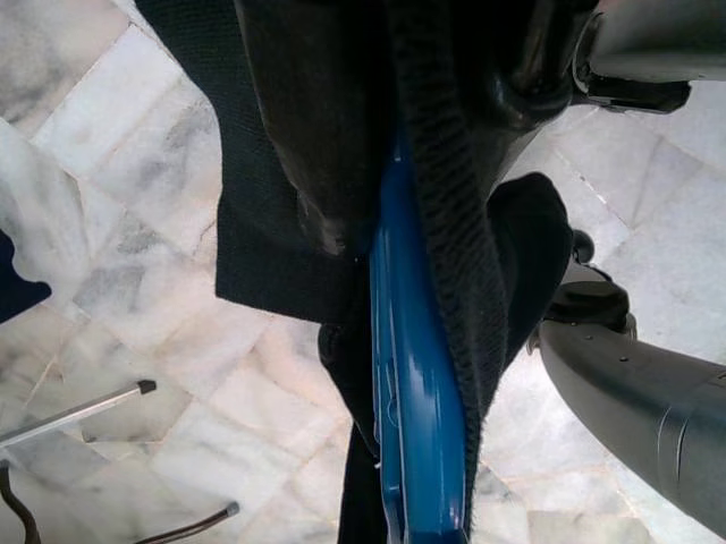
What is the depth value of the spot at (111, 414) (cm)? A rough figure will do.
roughly 101 cm

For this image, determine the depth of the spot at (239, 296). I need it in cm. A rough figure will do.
roughly 14 cm

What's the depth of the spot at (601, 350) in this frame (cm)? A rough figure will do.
roughly 33 cm

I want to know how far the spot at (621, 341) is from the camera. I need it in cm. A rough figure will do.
roughly 33 cm

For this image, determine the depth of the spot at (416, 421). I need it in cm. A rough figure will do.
roughly 6 cm

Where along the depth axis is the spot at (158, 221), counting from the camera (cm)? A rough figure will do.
roughly 84 cm

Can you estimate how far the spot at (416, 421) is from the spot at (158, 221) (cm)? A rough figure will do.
roughly 89 cm

